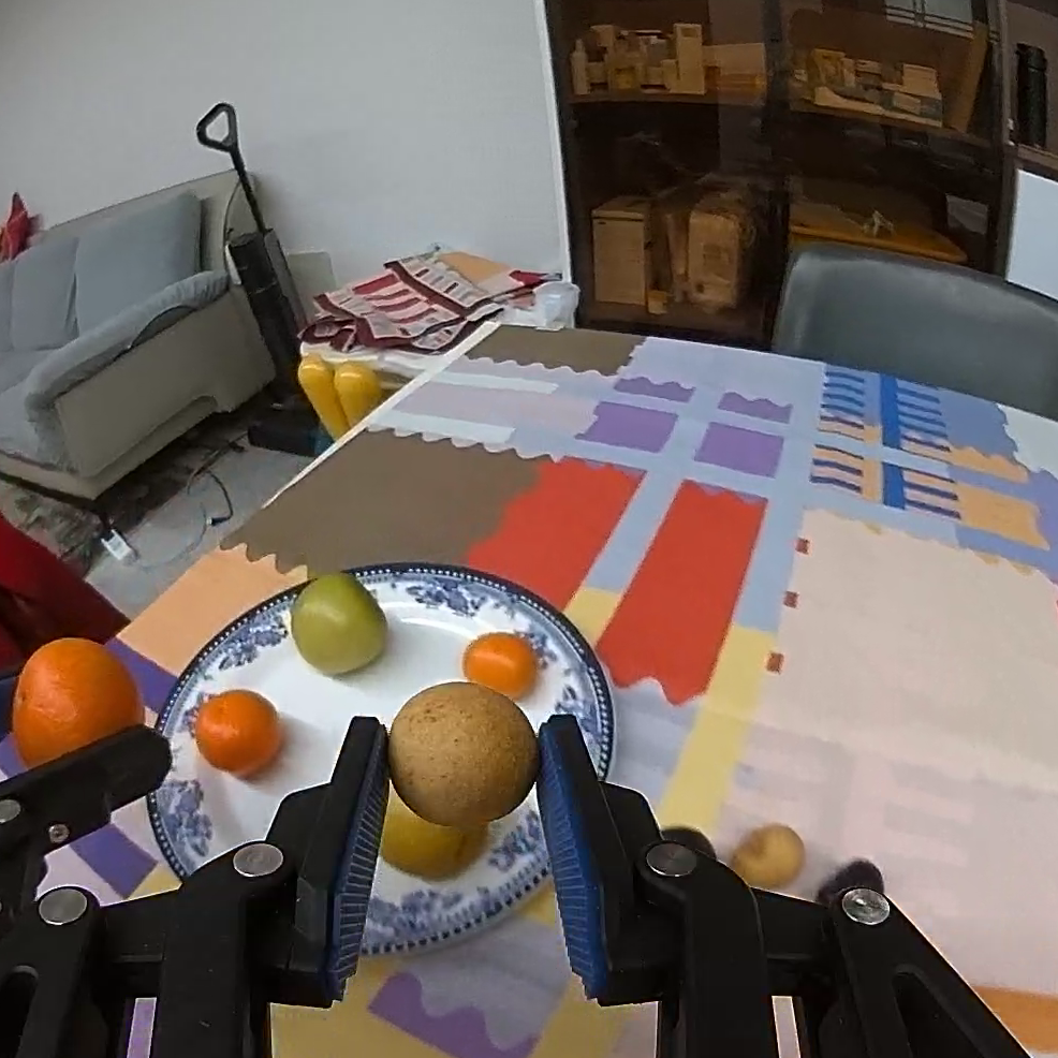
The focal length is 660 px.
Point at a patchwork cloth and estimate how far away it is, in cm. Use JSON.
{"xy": [925, 630], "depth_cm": 29.6}
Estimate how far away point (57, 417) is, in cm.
151.5
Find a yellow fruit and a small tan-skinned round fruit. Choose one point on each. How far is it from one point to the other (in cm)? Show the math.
Yellow fruit: pixel (419, 848), depth ≈ 21.6 cm
Small tan-skinned round fruit: pixel (460, 750), depth ≈ 10.7 cm
Difference in the image plane ≈ 7.1 cm
Depth difference = 21.6 - 10.7 = 10.9 cm
Straight-line distance = √(difference in the image plane² + depth difference²) = √(7.1² + 10.9²) = 13.0 cm
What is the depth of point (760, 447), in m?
0.451
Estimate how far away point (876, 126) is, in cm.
83.8
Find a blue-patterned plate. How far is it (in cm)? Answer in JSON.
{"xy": [204, 809], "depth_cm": 26.5}
